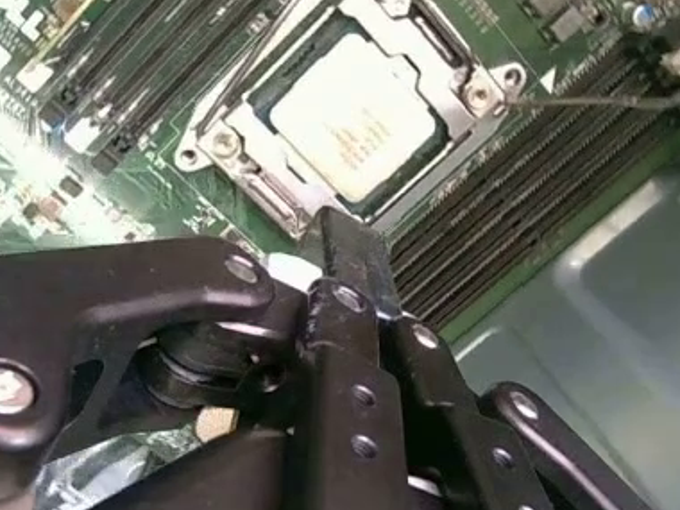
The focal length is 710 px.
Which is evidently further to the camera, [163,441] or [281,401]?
[163,441]

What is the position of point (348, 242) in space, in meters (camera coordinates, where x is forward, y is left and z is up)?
(0.159, -0.002, 0.003)

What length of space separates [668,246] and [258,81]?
0.143m

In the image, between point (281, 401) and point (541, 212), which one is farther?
point (541, 212)

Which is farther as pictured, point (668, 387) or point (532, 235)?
point (532, 235)

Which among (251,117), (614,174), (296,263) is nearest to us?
(296,263)

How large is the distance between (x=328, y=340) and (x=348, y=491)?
0.039 metres

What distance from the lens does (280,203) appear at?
240 millimetres

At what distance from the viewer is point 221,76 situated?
0.227 m

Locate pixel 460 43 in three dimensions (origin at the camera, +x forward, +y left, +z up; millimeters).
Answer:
(228, -38, 66)

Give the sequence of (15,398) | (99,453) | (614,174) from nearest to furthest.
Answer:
(15,398), (614,174), (99,453)

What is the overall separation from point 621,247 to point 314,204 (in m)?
0.108

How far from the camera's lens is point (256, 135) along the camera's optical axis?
0.754 ft

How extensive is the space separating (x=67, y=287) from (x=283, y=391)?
0.119 ft

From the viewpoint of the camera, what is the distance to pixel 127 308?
0.093m

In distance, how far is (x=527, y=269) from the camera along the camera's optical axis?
26.8cm

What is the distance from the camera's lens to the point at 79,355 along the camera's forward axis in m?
0.086

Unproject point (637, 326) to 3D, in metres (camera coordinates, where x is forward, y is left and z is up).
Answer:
(0.220, -0.090, -0.022)

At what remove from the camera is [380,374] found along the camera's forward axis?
4.10 inches

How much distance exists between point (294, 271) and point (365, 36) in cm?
11.2

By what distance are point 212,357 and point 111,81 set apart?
13.7 cm

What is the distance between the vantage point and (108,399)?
103mm

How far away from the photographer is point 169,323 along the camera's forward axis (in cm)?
10.3
